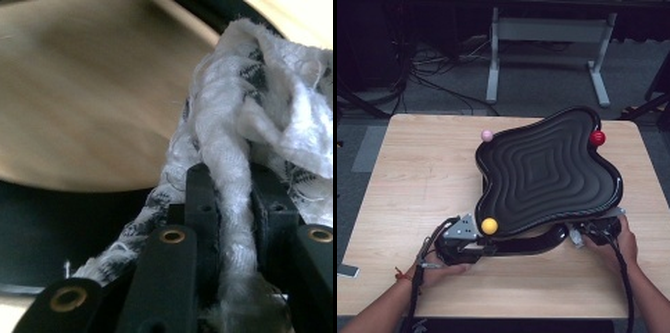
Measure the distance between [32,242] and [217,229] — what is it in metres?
0.077

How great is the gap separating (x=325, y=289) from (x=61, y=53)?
18.0 cm

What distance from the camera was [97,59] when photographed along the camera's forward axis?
0.184 m

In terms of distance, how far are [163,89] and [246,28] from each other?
74 millimetres

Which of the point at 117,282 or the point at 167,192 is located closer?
the point at 117,282

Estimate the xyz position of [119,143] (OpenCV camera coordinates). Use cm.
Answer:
(-2.2, -1.1, 15.1)

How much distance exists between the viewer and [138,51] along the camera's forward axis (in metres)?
0.195

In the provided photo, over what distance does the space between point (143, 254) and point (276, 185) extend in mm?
42

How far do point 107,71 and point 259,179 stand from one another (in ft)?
0.416

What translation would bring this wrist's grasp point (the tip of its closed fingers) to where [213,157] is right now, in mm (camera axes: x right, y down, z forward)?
(-8, -9, -19)

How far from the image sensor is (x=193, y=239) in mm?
67

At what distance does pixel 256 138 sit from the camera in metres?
0.091

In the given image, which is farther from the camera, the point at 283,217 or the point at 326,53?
the point at 326,53

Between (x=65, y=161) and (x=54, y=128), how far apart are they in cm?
2.0

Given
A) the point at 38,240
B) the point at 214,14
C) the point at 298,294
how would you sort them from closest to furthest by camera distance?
the point at 298,294
the point at 38,240
the point at 214,14

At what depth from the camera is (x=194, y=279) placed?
0.057 metres

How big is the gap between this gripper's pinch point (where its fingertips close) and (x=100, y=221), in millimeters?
50

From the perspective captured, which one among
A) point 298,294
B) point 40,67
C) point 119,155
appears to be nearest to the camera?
point 298,294

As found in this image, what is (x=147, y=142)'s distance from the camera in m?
0.154

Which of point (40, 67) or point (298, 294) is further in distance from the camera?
point (40, 67)

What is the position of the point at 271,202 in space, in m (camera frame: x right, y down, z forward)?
(0.027, 0.009, 0.075)

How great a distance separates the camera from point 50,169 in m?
0.136

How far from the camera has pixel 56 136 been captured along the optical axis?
147 mm

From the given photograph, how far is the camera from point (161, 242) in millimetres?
68

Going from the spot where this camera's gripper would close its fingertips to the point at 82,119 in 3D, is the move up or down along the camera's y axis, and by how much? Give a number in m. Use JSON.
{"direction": "up", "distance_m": 0.030}

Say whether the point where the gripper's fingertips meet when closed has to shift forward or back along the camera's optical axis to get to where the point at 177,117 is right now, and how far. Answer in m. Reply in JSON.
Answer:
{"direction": "forward", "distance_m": 0.058}

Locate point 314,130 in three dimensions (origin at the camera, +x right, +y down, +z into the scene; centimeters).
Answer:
(4.4, -1.1, 8.5)
